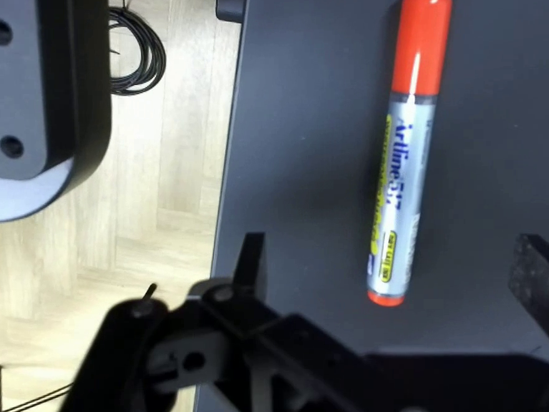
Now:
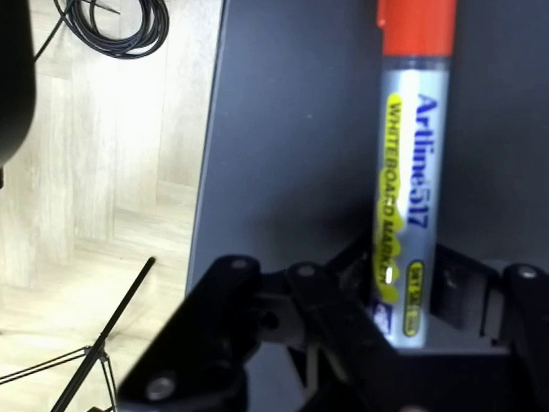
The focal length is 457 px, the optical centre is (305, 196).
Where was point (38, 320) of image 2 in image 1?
[42, 351]
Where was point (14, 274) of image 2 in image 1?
[17, 307]
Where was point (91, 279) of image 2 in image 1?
[94, 307]
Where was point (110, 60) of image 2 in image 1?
[114, 98]
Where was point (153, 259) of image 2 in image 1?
[154, 285]
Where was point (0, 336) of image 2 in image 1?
[4, 369]
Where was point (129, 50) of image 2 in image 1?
[129, 87]
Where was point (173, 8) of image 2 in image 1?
[170, 47]
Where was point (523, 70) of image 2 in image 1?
[457, 100]
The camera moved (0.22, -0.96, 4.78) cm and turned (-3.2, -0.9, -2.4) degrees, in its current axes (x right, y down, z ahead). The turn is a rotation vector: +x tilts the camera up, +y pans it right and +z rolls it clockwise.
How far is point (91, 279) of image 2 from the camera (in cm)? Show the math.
Same point in image 1: (94, 307)
Lens distortion: small
Corrected for the turn = (94, 307) rotated by (3.2, 0.9, 2.4) degrees = (101, 271)
Disparity in x = 101 − 91 = 10 px
Pixels from centre = 101 − 305 = -204 px
Depth = (focal length × move right − pixels from centre × move ahead) ÷ disparity = (457 × 0.22 − (-204) × 4.78) ÷ 10 = (100.54 − (-975.12)) ÷ 10 = 1075.66 ÷ 10 = 107.6 cm
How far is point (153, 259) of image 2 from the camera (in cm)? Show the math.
Same point in image 1: (154, 285)
Lens distortion: small
Corrected for the turn = (154, 285) rotated by (3.2, 0.9, 2.4) degrees = (160, 252)
Disparity in x = 160 − 153 = 7 px, too small to triangulate
Estimated depth ≈ 105.6 cm
